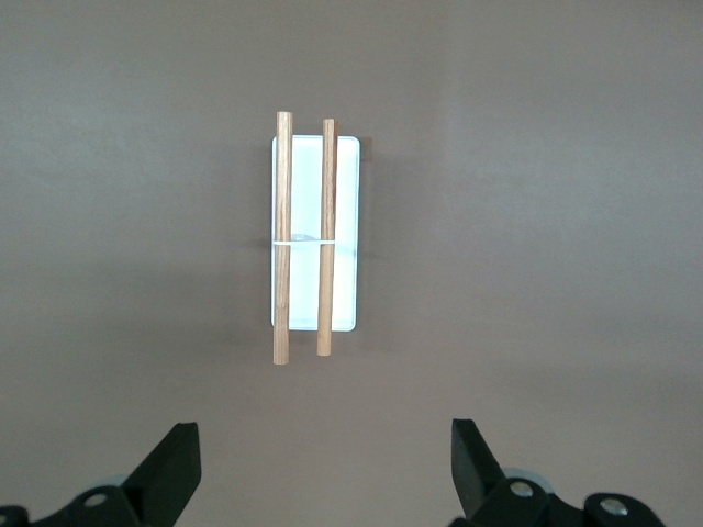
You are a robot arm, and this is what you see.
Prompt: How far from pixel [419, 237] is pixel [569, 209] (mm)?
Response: Approximately 191 mm.

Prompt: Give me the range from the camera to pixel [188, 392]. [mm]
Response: Estimated at 557 mm.

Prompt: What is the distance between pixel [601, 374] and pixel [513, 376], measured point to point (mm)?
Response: roughly 116 mm

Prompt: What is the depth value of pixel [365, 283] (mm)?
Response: Looks like 539 mm.

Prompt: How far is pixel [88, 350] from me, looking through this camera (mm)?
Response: That's 550 mm.

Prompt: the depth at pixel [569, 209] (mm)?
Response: About 527 mm from the camera.

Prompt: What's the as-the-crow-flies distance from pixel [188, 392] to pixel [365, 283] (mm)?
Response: Close to 273 mm.

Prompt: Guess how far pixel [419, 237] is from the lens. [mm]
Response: About 532 mm.

